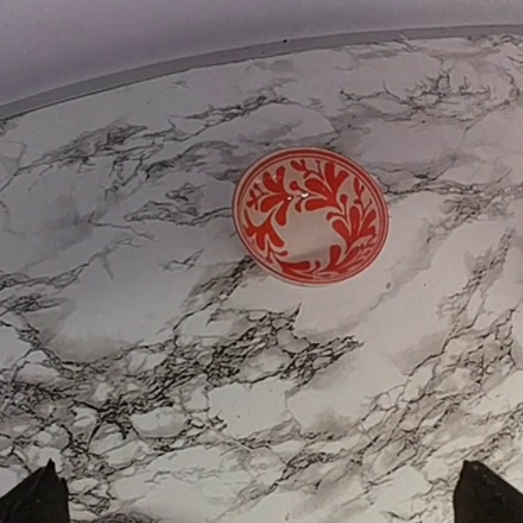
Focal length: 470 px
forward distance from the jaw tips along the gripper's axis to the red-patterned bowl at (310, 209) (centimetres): 30.4
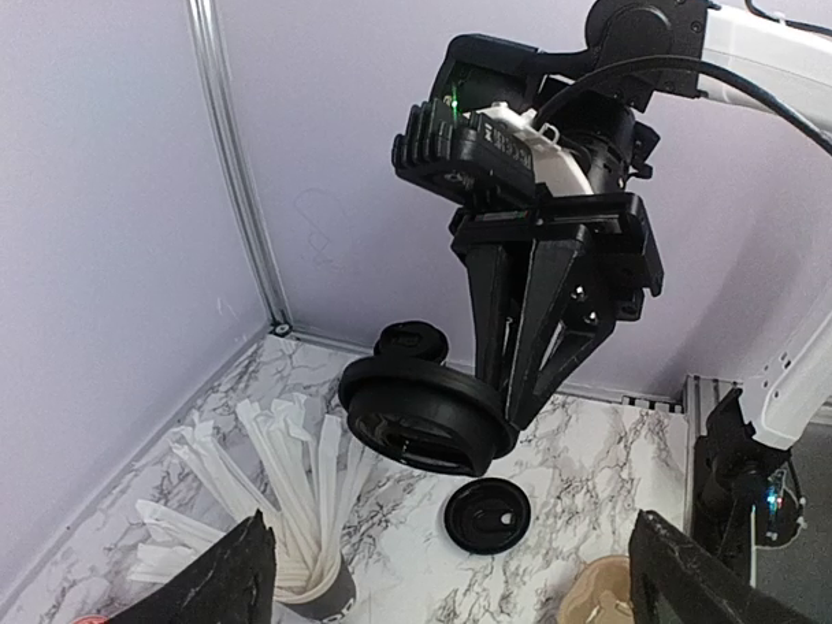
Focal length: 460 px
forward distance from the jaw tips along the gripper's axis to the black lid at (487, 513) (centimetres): 26.0
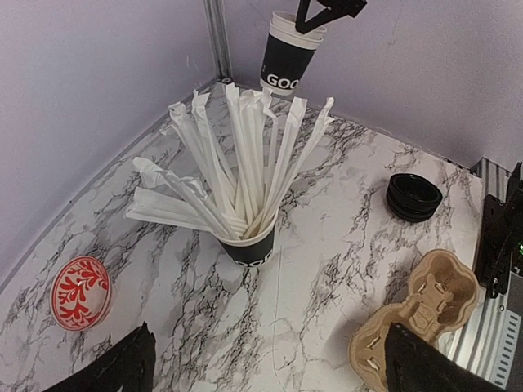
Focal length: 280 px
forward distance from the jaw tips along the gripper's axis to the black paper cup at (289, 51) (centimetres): 36.9
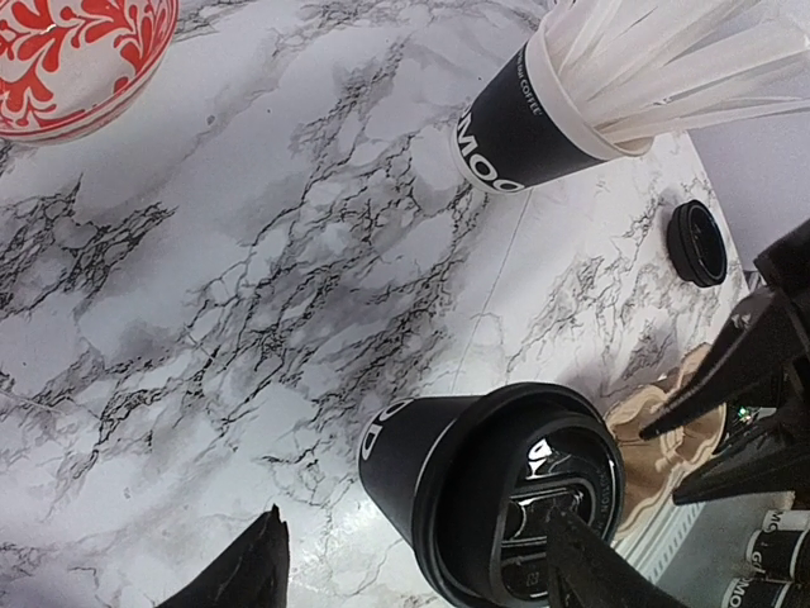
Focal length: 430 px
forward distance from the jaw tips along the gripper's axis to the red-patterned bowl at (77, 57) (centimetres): 13.5
